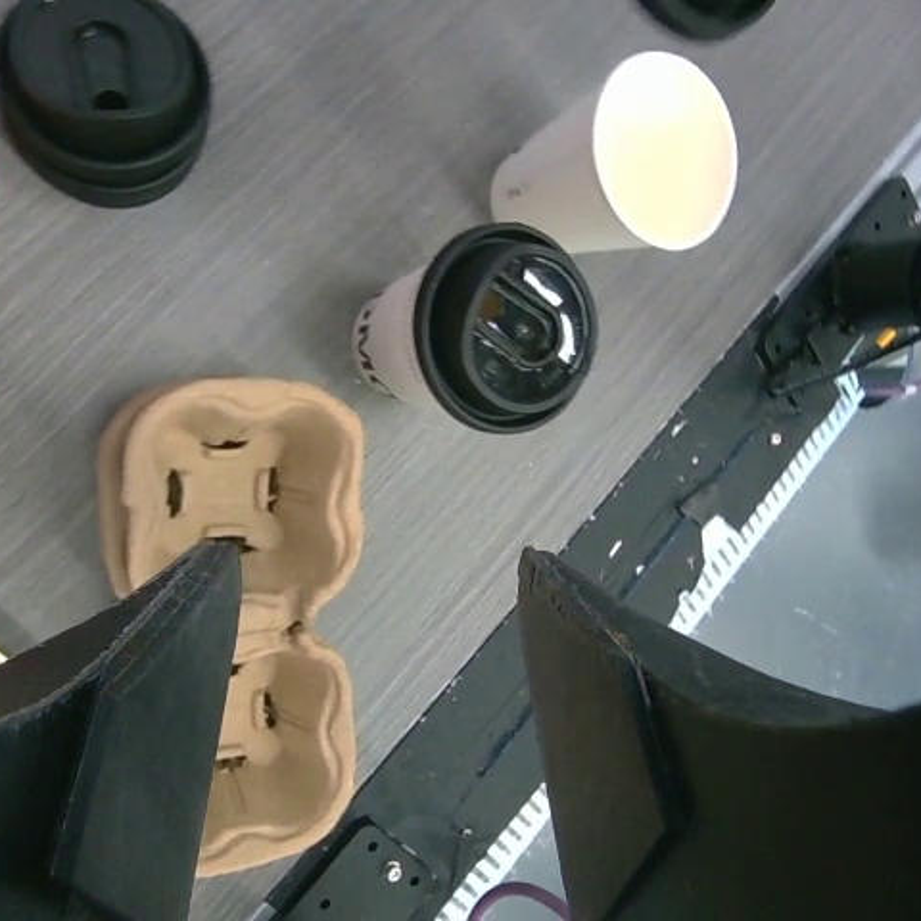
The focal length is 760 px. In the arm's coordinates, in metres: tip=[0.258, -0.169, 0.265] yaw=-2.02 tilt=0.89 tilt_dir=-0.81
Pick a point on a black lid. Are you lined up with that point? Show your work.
Black lid: pixel (104, 77)
Spot straight below the gripper: (195, 480)
Offset right in the image: about -0.037 m
Offset up in the image: about 0.169 m
Image right, in the arm's axes = (cos(yaw), sin(yaw)) = (cos(-2.02), sin(-2.02)) = (-0.434, -0.901)
Image up, in the arm's axes = (-sin(yaw), cos(yaw)) = (0.901, -0.434)
Move = offset right * image right + offset up * image up = -0.037 * (-0.434, -0.901) + 0.169 * (0.901, -0.434) = (0.168, -0.040) m
Goal = tip + move = (0.258, -0.169) + (0.168, -0.040) = (0.426, -0.209) m
Distance to move = sqrt(0.168^2 + (-0.040)^2) = 0.173 m
Lined up (within 0.02 m)? 0.173 >= 0.02, so no
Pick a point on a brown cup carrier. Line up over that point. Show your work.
Brown cup carrier: pixel (248, 461)
Spot straight below the gripper: (195, 480)
Offset right in the image: about 0.024 m
Offset up in the image: about 0.008 m
Image right, in the arm's axes = (cos(yaw), sin(yaw)) = (cos(-2.02), sin(-2.02)) = (-0.434, -0.901)
Image up, in the arm's axes = (-sin(yaw), cos(yaw)) = (0.901, -0.434)
Move = offset right * image right + offset up * image up = 0.024 * (-0.434, -0.901) + 0.008 * (0.901, -0.434) = (-0.003, -0.025) m
Goal = tip + move = (0.258, -0.169) + (-0.003, -0.025) = (0.255, -0.194) m
Distance to move = sqrt((-0.003)^2 + (-0.025)^2) = 0.025 m
Lined up already (within 0.02 m)? 0.025 >= 0.02, so no
